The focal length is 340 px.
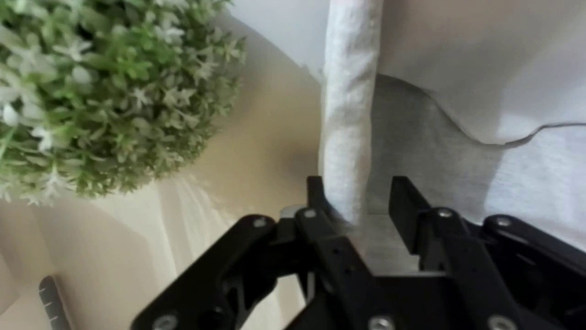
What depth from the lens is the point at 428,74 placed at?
171 millimetres

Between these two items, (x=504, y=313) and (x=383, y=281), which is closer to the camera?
(x=504, y=313)

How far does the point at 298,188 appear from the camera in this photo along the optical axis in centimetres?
22.8

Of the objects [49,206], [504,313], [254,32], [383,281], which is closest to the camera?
[504,313]

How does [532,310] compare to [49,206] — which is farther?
[49,206]

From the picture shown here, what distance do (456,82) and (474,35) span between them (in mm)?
27

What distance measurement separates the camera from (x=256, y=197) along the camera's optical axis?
0.230 metres

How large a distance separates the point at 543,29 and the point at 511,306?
131 millimetres

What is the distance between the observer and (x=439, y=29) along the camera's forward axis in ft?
0.491

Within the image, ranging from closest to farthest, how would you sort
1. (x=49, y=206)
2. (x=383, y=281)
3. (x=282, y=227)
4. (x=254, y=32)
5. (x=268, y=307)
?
(x=383, y=281) → (x=282, y=227) → (x=254, y=32) → (x=49, y=206) → (x=268, y=307)

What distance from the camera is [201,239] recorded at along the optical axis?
242 millimetres

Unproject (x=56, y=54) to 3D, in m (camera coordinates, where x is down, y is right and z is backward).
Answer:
(-0.029, -0.062, -0.087)

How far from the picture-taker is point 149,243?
0.243 meters

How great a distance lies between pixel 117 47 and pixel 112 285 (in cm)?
22.5

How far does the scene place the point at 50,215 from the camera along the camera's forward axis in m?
0.234

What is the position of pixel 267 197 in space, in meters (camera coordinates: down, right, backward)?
(0.022, -0.019, -0.230)

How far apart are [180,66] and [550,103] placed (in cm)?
17.6

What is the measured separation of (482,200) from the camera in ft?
0.657

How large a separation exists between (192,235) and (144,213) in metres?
0.036

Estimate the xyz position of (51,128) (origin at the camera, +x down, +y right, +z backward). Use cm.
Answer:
(-1.0, -6.7, -9.2)

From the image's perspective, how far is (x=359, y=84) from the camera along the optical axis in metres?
0.125

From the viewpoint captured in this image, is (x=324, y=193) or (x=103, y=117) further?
(x=324, y=193)
